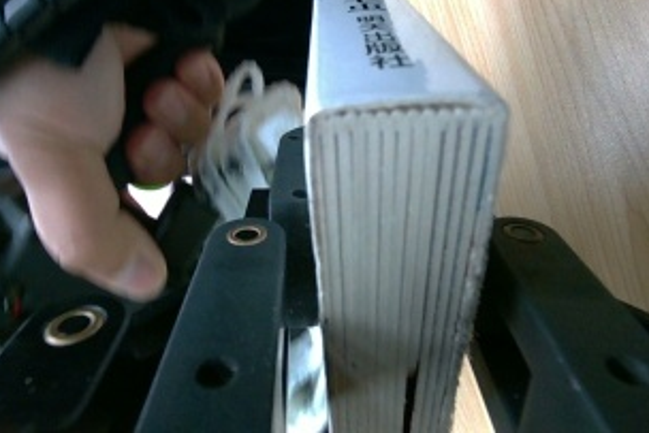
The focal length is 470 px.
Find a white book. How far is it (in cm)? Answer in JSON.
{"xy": [406, 116], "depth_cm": 5.3}
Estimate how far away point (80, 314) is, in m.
0.064
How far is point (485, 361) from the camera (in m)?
0.077
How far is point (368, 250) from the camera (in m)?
0.062
